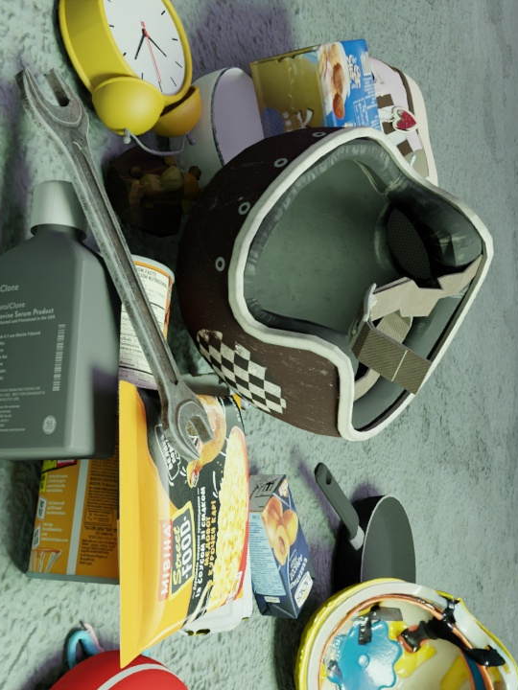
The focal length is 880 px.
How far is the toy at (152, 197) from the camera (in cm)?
69.4
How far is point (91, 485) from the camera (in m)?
0.560
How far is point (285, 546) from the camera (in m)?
0.827
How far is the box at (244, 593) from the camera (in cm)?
72.3
